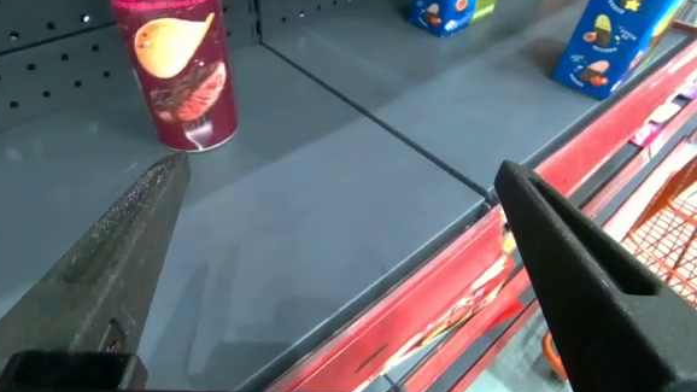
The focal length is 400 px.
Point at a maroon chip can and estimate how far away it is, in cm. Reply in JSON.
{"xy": [164, 0], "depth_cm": 19.3}
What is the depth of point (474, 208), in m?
0.225
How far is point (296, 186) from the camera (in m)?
0.236
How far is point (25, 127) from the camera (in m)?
0.278
